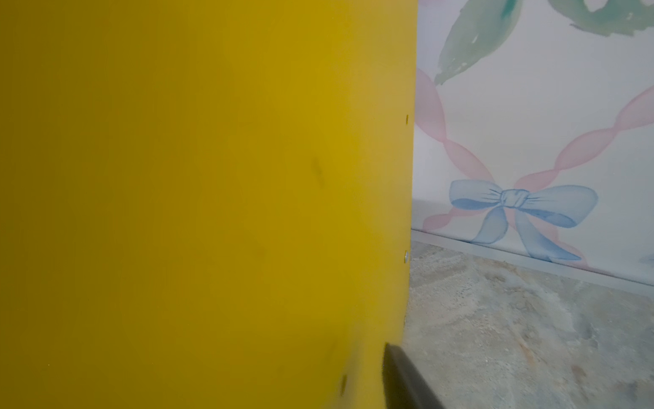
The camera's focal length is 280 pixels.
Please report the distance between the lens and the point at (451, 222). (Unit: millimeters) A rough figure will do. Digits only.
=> 419
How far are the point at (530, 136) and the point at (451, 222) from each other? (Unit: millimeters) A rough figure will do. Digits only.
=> 155
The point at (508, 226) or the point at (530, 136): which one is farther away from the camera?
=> point at (508, 226)
